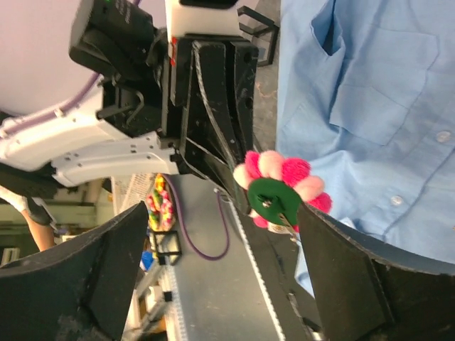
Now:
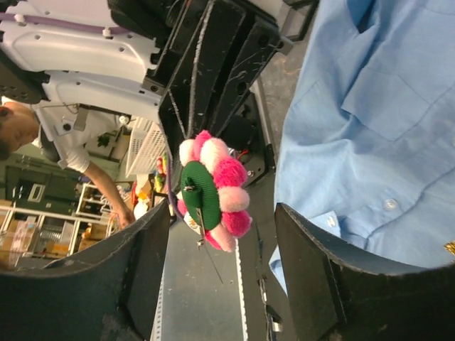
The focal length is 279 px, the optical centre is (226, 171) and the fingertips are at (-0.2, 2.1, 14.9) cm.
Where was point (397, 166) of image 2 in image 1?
[395, 167]
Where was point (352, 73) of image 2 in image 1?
[331, 90]
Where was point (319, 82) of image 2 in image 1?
[303, 102]
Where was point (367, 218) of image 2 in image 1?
[379, 217]
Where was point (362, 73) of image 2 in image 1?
[340, 89]
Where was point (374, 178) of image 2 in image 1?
[376, 180]
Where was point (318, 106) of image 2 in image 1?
[307, 124]
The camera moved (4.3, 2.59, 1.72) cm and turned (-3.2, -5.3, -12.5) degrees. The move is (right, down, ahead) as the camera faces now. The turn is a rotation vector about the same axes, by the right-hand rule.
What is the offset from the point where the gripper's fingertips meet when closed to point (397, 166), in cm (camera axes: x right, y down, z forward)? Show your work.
Match in image 1: (395, 167)
Lens distortion: small
Corrected for the turn = (395, 167) rotated by (3.2, 5.3, 12.5) degrees = (430, 193)
Parallax in x = 430 − 397 = 33 px
Pixels from centre = 430 − 226 = 204 px
Depth = (focal length × move right − pixels from centre × move ahead) / parallax = (279 × 4.3 − 204 × 1.72) / 33 = (1199.7 − 350.88) / 33 = 848.82 / 33 = 25.7 cm
Right of the camera ≈ 16.0 cm
Down from the camera ≈ -0.4 cm
From the fingertips = (right, down, depth) − fingertips = (16.0, -0.4, 25.7) − (-0.2, 2.1, 14.9) = (16.2, -2.5, 10.8) cm
If I closed now, would that point be between the fingertips? no
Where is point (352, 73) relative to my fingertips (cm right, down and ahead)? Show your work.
Match in image 1: (331, 90)
Lens distortion: small
Corrected for the turn = (331, 90) rotated by (3.2, 5.3, 12.5) degrees = (381, 98)
Parallax in x = 381 − 352 = 29 px
Pixels from centre = 381 − 226 = 155 px
Depth = (focal length × move right − pixels from centre × move ahead) / parallax = (279 × 4.3 − 155 × 1.72) / 29 = (1199.7 − 266.6) / 29 = 933.1 / 29 = 32.2 cm
Right of the camera ≈ 14.8 cm
Down from the camera ≈ -11.4 cm
From the fingertips = (right, down, depth) − fingertips = (14.8, -11.4, 32.2) − (-0.2, 2.1, 14.9) = (15.0, -13.5, 17.3) cm
If I closed now, would that point be between the fingertips? no
